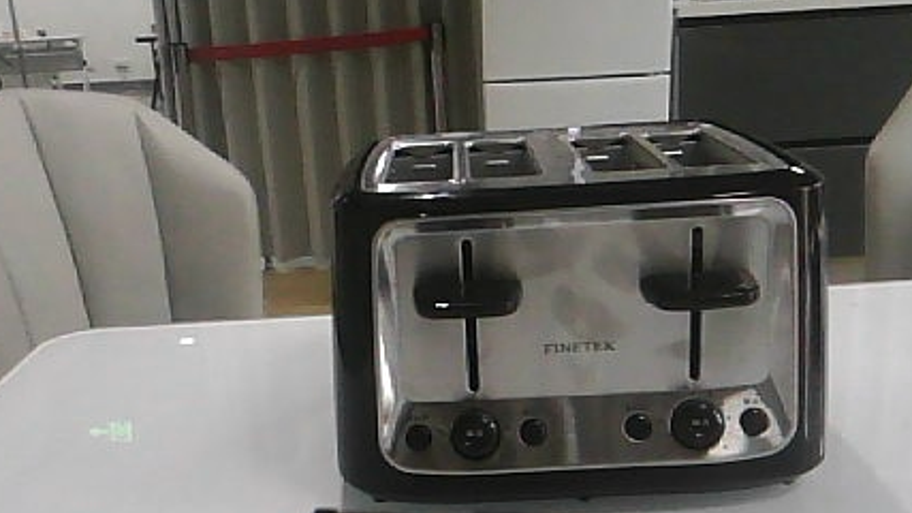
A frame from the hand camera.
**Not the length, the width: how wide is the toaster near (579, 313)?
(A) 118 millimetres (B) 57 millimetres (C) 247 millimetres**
C

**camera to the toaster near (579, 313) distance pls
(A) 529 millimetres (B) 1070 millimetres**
A

